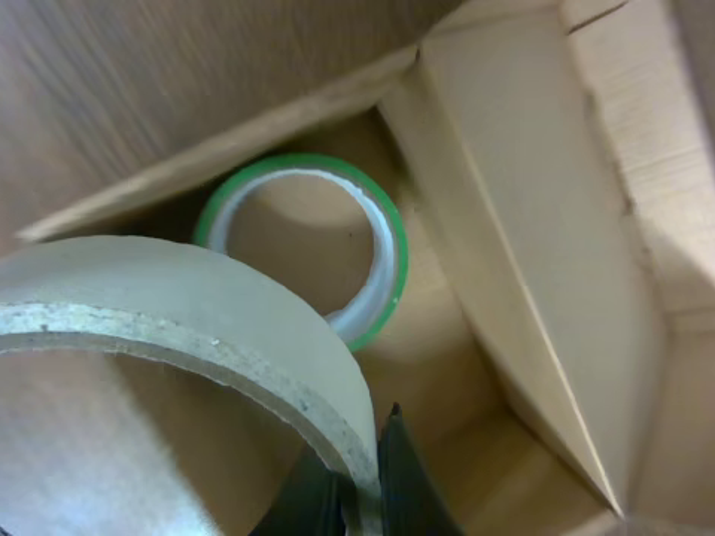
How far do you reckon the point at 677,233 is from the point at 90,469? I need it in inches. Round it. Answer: roughly 13in
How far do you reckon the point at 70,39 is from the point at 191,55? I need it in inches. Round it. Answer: roughly 2in
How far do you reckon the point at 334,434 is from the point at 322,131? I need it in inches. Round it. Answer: roughly 8in
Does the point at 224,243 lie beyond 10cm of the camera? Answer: yes
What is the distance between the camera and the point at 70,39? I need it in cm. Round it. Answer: About 22cm from the camera.
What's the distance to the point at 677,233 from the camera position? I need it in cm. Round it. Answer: Depth: 25cm.
